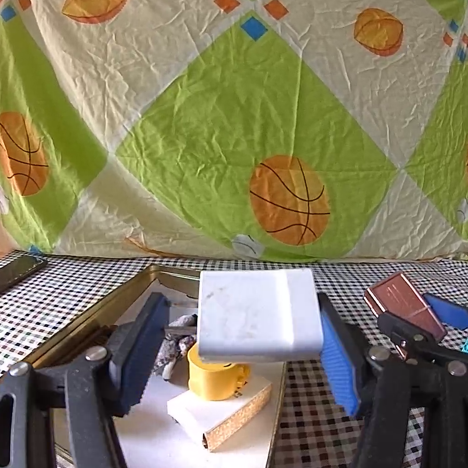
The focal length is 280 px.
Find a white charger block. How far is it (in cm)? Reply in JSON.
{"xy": [252, 315], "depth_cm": 10.1}
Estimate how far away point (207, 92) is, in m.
0.420
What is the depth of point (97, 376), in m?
0.064
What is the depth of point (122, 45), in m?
0.378
